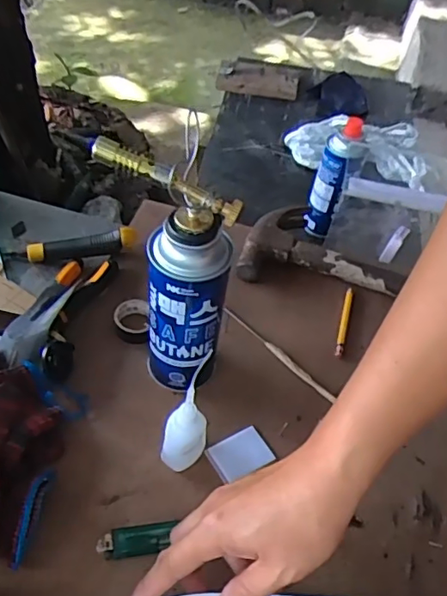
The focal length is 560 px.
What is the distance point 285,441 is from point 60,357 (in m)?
0.227

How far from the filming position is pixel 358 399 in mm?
351

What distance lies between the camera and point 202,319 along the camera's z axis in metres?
0.461

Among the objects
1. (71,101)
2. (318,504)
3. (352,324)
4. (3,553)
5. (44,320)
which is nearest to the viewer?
(318,504)

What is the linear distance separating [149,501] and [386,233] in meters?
0.472

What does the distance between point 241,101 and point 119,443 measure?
947 mm

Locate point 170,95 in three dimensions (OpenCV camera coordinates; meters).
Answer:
(-0.245, -0.905, 2.634)

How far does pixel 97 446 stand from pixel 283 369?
197 millimetres

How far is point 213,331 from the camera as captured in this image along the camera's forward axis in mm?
480

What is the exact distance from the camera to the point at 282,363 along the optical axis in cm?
56.4

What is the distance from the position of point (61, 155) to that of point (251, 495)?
157.5cm

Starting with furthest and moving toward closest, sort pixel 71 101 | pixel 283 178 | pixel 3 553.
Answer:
pixel 71 101 > pixel 283 178 > pixel 3 553

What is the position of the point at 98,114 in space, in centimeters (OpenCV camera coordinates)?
(-42.2, -60.9, 192.9)

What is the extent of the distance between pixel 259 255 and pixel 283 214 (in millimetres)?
69

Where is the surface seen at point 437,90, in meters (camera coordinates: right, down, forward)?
(0.824, -0.793, 2.332)

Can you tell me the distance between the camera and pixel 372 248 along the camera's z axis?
77.0 cm

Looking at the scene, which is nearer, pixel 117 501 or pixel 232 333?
pixel 117 501

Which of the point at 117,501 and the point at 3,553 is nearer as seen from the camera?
the point at 3,553

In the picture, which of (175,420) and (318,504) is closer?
(318,504)

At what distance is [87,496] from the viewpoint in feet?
1.489

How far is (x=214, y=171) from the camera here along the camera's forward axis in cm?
105.2

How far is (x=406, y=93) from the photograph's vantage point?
1346mm

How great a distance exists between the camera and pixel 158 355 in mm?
505
